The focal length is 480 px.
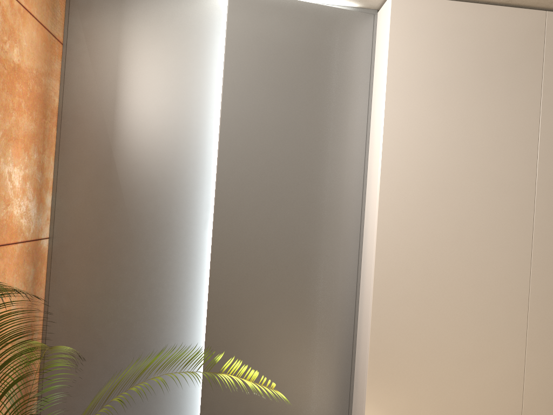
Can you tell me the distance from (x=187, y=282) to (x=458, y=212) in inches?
55.0

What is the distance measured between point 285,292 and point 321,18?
4.64 feet

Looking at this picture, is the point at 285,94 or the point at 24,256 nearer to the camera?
the point at 24,256

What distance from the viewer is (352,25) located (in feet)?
8.25

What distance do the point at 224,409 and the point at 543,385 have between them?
1.59 m

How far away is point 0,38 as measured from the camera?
1784mm

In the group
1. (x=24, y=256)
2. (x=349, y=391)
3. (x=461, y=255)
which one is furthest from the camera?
(x=349, y=391)

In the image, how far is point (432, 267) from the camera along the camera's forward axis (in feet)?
7.68

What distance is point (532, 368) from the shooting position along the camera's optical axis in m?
2.38

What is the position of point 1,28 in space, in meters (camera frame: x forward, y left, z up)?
(1.79, 1.03, 0.67)

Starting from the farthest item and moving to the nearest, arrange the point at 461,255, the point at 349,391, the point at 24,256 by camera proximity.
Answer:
1. the point at 349,391
2. the point at 461,255
3. the point at 24,256

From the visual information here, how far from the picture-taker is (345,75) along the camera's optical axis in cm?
250

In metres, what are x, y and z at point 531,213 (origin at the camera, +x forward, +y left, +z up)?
(2.39, -1.27, -0.03)

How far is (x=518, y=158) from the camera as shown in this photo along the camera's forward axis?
2.38 m

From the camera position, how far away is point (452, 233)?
2351mm

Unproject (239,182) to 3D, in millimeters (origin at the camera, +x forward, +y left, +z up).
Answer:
(2361, 182, 121)

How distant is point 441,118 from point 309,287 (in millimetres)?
1066

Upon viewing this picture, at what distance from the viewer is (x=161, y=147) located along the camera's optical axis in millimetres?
2441

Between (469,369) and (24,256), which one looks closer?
(24,256)

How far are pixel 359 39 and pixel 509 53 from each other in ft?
2.45

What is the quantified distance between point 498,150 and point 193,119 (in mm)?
1538

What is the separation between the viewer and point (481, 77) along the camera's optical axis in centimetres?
237
